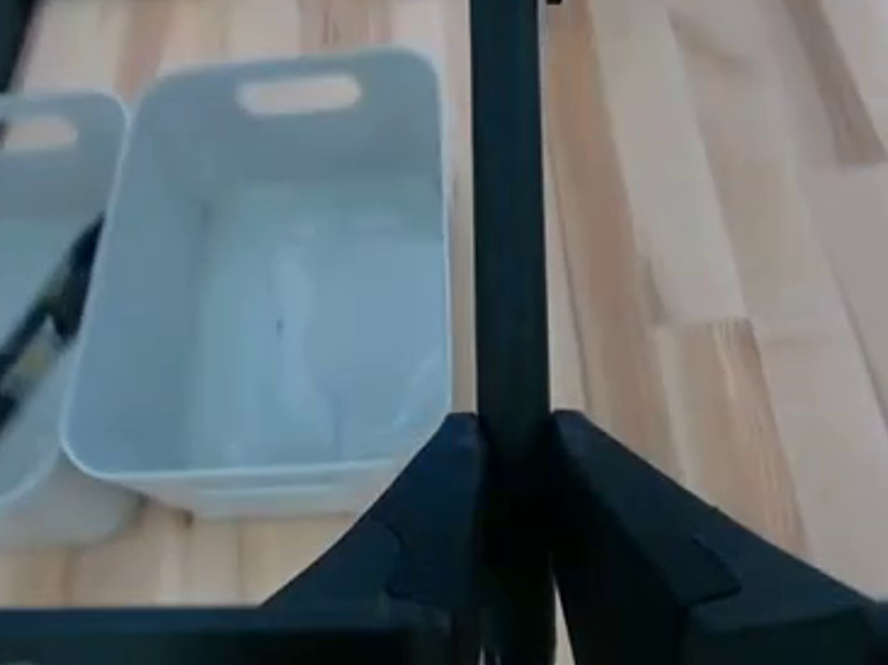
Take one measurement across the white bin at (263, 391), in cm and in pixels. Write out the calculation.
True size ≈ 15.8 cm
Opposite edges: (92, 287), (446, 279)
Apparent size = √((446 - 92)² + (287 - 279)²) = 354 px
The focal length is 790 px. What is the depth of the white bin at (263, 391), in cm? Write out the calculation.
Depth = focal length · true size / apparent size = 790 · 15.8 / 354 = 35.3 cm
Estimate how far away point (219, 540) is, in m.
0.332
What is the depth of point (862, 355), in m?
0.343
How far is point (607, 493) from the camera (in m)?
0.081
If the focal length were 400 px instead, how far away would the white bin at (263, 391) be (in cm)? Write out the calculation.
Depth = focal length · true size / apparent size = 400 · 15.8 / 354 = 17.9 cm
